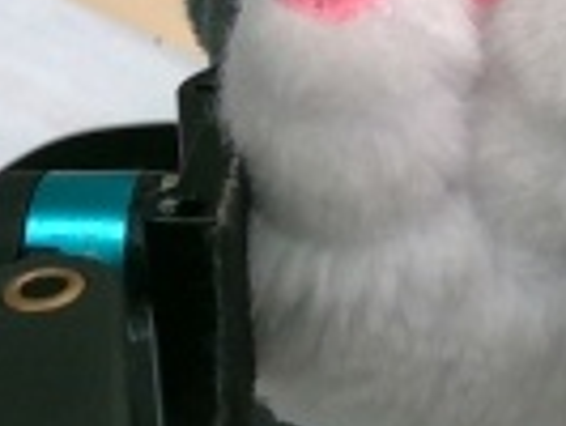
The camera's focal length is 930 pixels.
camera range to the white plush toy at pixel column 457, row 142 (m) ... 0.07
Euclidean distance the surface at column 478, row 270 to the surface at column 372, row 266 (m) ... 0.01
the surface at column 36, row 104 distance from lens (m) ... 0.39
